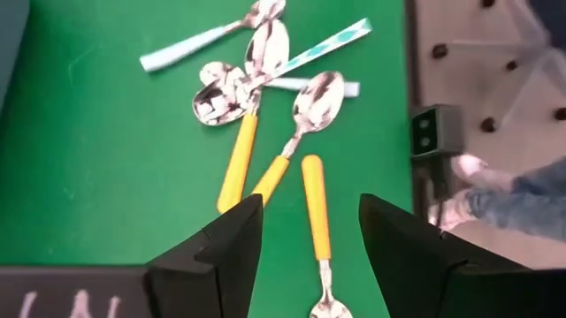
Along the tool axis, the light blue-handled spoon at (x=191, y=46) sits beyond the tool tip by twenty-one centimetres.
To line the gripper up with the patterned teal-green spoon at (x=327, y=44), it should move three centimetres right and seven centimetres up.
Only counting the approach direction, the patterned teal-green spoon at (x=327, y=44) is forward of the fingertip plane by twenty-two centimetres.
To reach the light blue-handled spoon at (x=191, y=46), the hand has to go left.
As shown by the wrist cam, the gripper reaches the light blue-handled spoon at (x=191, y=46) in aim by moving up.
